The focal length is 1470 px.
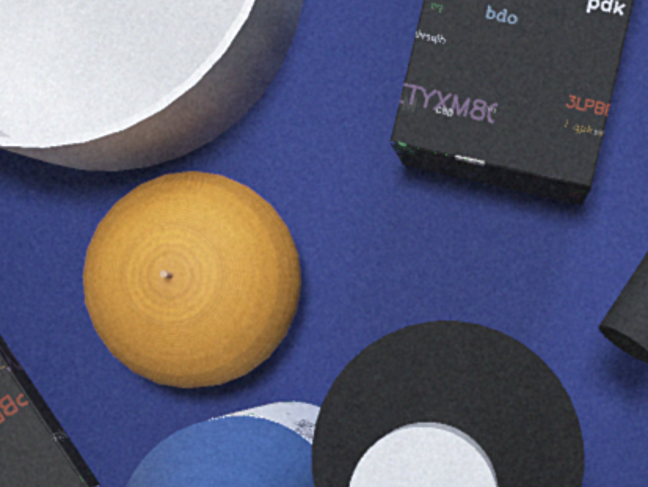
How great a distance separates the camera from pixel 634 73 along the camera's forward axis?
1.947 ft

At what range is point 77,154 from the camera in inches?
21.77

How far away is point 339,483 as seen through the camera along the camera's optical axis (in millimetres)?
388

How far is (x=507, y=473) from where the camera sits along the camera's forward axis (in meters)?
0.358

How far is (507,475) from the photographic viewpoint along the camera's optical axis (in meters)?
0.358

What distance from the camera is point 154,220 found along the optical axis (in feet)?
1.773

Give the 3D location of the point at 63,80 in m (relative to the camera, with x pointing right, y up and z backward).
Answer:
(-0.108, 0.068, -0.619)

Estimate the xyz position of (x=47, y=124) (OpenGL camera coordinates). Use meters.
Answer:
(-0.114, 0.049, -0.618)

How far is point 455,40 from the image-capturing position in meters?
0.534

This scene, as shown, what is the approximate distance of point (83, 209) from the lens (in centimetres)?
61.8

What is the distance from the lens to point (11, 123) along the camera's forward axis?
62.0 cm
